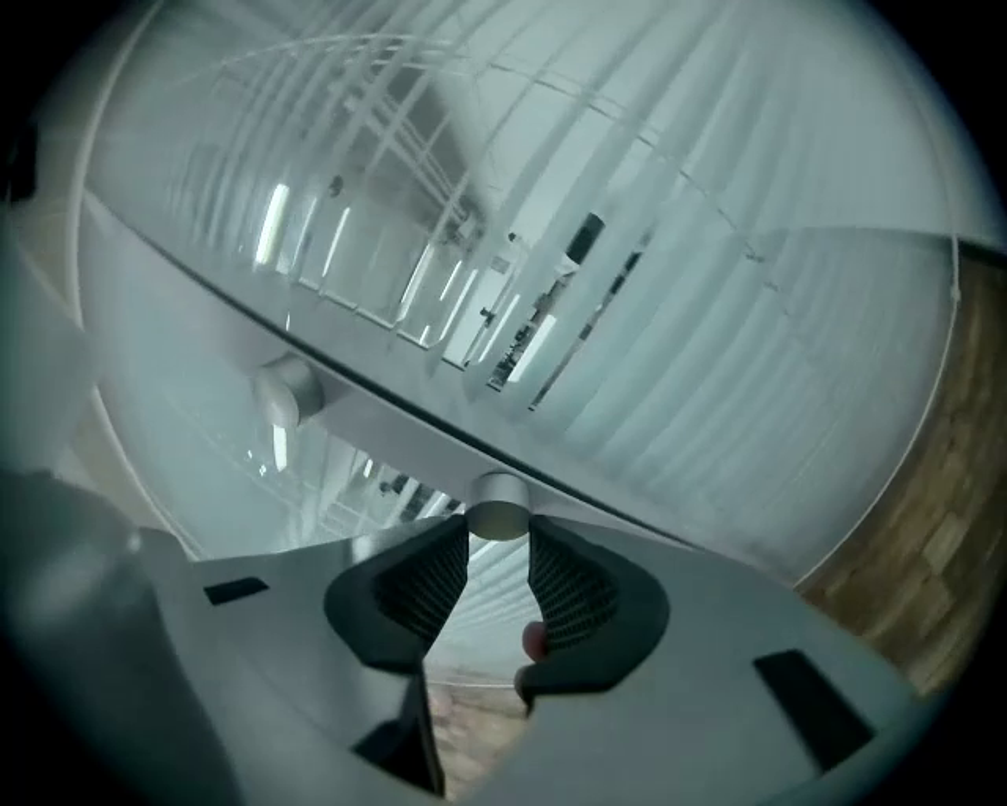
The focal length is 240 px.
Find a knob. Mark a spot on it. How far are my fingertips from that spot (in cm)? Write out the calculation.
Where the fingertips would meet: pixel (487, 510), depth ≈ 10.7 cm
Knob: pixel (496, 509), depth ≈ 9.8 cm
Ahead = object depth - fingertip depth = 9.8 - 10.7 = -0.9 cm
Right of the fingertips ≈ 0.5 cm
Down from the fingertips ≈ -0.5 cm
Straight-line distance = √(ahead² + right² + down²) = √((-0.9)² + 0.5² + (-0.5)²) = 1.1 cm
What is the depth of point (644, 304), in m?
0.085
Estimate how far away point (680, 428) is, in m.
0.107
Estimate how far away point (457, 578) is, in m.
0.088
